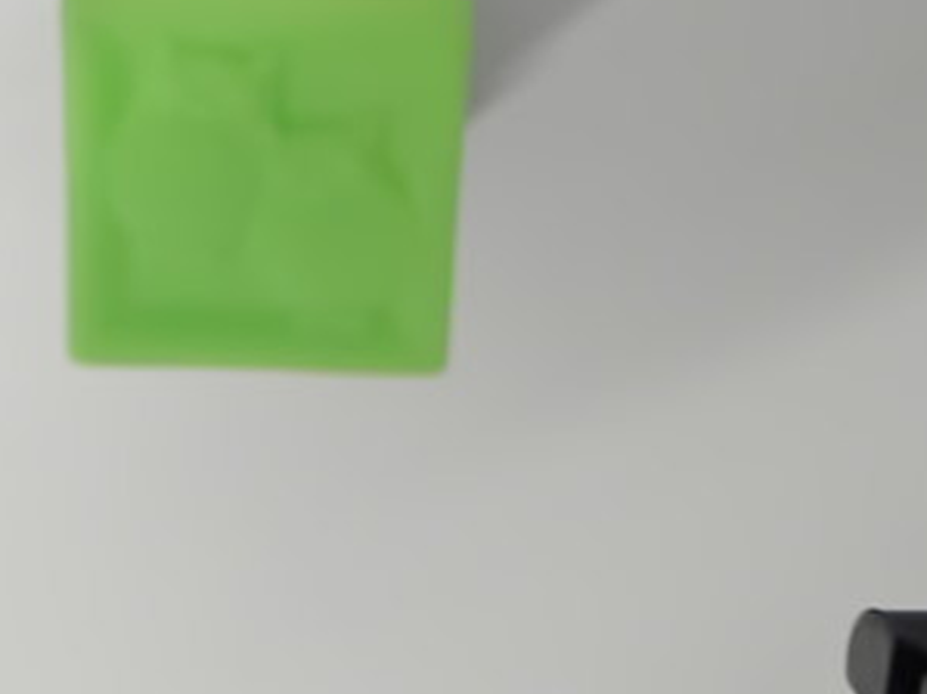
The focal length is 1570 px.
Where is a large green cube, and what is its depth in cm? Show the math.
Position in the image: (261, 91)
Endpoints: (68, 148), (461, 160)
Apparent size = √((461 - 68)² + (160 - 148)²) = 393 px
Actual size ≈ 5.4 cm
Depth = focal length · actual size / apparent size = 1570 · 5.4 / 393 = 21.6 cm
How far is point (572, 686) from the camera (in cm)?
35.9
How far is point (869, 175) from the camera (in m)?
0.32
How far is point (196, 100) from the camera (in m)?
0.21
